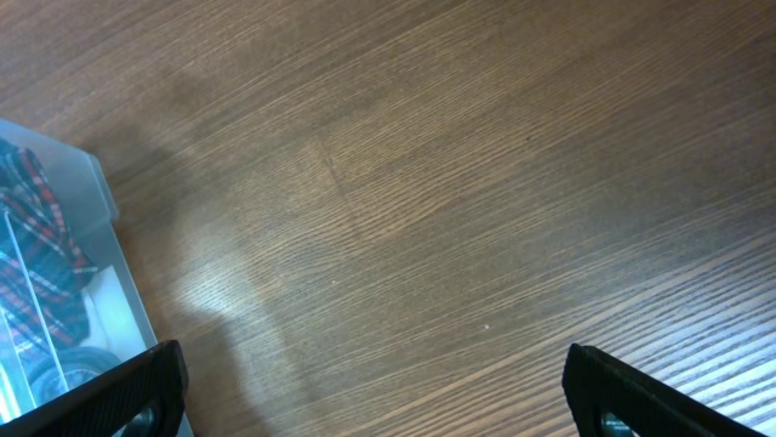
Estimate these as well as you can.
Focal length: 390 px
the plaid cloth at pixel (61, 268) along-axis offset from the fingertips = 6 in
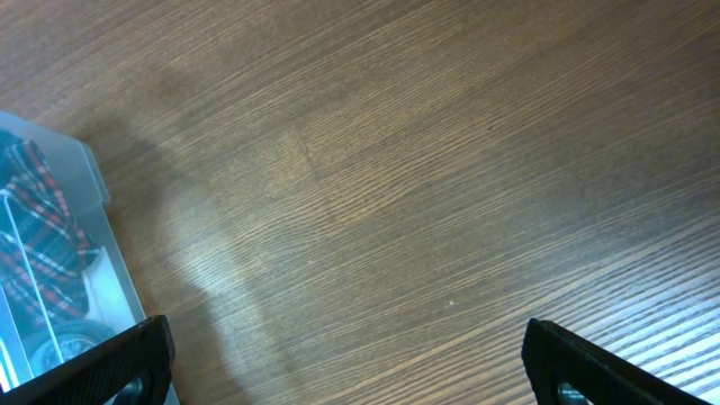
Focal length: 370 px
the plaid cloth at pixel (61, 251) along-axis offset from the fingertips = 6 in
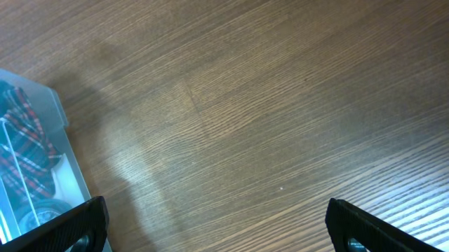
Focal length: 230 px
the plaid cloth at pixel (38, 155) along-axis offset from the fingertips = 6 in
